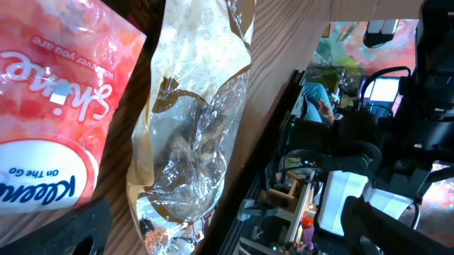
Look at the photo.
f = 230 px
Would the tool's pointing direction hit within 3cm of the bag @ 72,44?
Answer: No.
